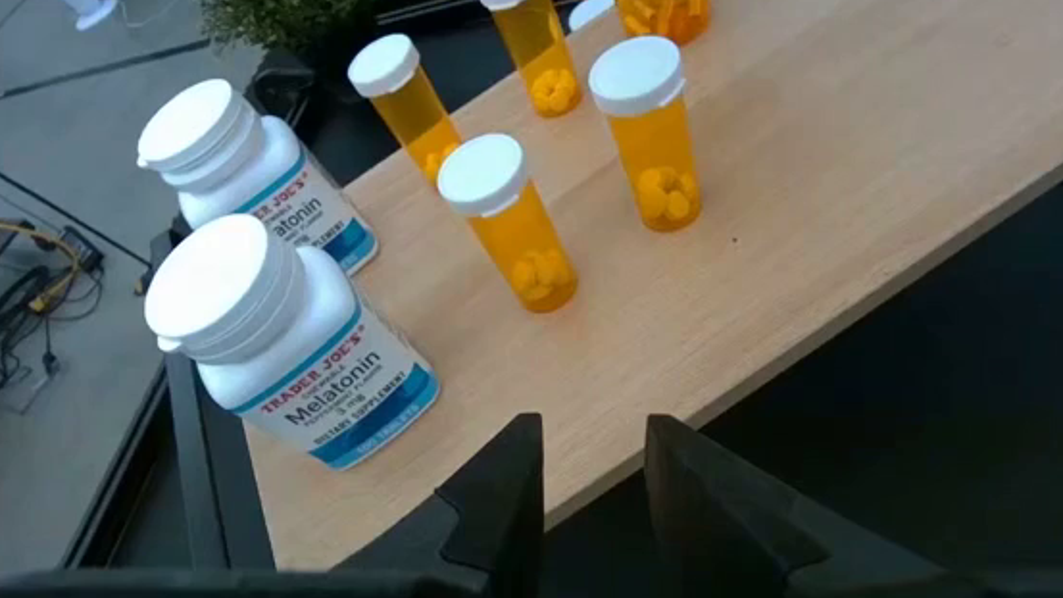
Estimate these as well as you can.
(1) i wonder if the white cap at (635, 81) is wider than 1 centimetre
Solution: yes
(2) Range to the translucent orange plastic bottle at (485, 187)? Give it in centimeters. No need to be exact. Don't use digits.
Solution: seventeen centimetres
